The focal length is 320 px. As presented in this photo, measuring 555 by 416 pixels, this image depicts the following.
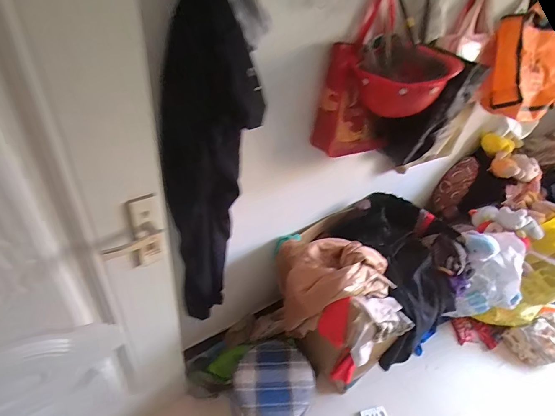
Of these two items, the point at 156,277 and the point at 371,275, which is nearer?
the point at 156,277

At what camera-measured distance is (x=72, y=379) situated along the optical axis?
0.820 m

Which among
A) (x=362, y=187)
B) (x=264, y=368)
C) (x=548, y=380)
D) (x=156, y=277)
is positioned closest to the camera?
(x=156, y=277)

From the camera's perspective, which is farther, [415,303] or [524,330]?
[524,330]

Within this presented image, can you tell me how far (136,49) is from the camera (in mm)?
498

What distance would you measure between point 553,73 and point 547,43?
0.386 feet

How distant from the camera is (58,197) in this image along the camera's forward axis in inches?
22.59

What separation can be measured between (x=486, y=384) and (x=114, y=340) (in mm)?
1677

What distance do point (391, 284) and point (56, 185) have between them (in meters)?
1.095

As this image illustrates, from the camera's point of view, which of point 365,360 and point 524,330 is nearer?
point 365,360

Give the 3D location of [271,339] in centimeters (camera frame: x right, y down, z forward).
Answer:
(-2.7, 57.5, 140.8)

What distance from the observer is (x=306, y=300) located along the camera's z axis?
1.092m

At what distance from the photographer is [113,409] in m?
1.026

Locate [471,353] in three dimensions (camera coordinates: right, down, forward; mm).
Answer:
(1001, 752, 1677)

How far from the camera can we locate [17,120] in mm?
476

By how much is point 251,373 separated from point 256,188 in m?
0.677

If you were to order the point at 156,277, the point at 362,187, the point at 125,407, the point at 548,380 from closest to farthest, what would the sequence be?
the point at 156,277
the point at 125,407
the point at 362,187
the point at 548,380

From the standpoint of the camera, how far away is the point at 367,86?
32.25 inches

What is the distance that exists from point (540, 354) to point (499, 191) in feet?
2.711

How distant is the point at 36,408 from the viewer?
0.797 meters

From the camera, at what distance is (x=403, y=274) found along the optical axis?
4.375ft

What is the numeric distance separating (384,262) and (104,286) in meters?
0.972

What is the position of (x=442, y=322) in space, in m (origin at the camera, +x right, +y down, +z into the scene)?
(0.871, 0.604, 1.714)
